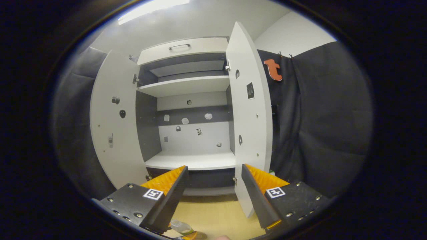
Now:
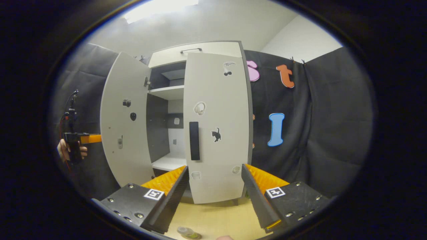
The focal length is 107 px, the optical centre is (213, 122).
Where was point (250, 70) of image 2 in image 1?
hidden
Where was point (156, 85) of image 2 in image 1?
[145, 82]
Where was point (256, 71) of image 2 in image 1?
hidden
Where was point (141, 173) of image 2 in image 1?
[135, 172]
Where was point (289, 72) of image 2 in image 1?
[277, 66]
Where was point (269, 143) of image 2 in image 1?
hidden
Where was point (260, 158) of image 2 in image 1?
hidden
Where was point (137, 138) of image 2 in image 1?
[128, 136]
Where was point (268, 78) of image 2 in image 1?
hidden
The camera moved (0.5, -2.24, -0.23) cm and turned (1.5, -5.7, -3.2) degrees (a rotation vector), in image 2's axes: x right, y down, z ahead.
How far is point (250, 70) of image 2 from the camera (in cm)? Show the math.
Match in image 1: hidden, so can't triangulate
Depth ~ 74.5 cm
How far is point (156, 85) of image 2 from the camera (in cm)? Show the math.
Match in image 1: (145, 82)
Lens distortion: too large to triangulate
Depth ~ 54.8 cm
